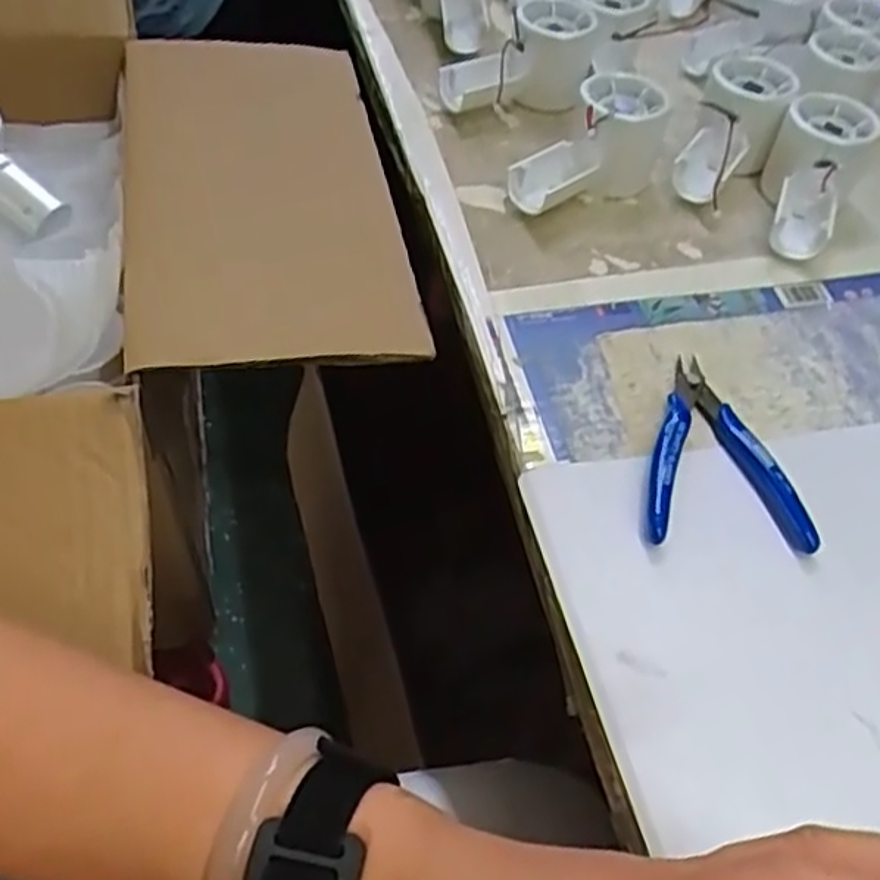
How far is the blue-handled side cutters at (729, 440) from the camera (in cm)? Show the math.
Opposite edges: (679, 356), (814, 553)
Real span ≈ 11.9 cm
Span in pixels = √((814 - 679)² + (553 - 356)²) = 239 px
Focal length ≈ 870 px
Depth = focal length × real span / span in pixels = 870 × 11.9 / 239 = 43.3 cm
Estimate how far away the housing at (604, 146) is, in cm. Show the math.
Opposite edges: (648, 78), (529, 215)
Real span ≈ 11.5 cm
Span in pixels = √((648 - 529)² + (215 - 78)²) = 181 px
Depth = focal length × real span / span in pixels = 870 × 11.5 / 181 = 55.3 cm
